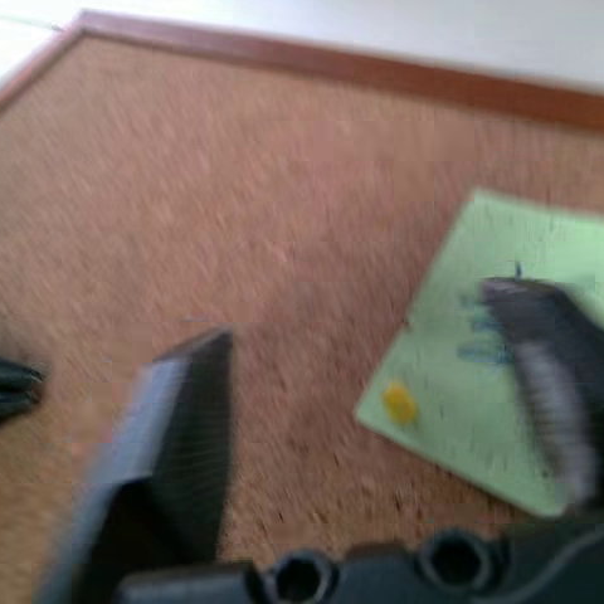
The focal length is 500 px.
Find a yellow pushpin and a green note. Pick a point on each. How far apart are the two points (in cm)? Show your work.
Yellow pushpin: pixel (398, 402), depth ~ 12.9 cm
Green note: pixel (471, 428), depth ~ 12.4 cm
Difference across the image ~ 1.8 cm
Depth difference = 12.9 - 12.4 = 0.5 cm
Distance = sqrt(difference across the image**2 + depth difference**2) = sqrt(1.8**2 + 0.5**2) = 1.9 cm
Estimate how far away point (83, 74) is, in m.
0.257
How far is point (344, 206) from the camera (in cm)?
17.0
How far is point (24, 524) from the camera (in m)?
0.140
